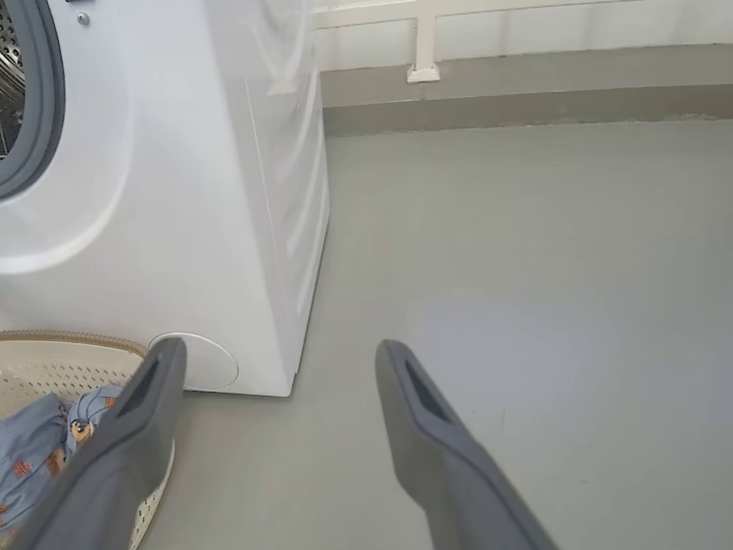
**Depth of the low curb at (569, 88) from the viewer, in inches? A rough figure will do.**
41 inches

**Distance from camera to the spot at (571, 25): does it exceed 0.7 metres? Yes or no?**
yes

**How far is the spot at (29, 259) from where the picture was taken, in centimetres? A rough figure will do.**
44 centimetres

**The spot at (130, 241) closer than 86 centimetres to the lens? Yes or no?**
yes

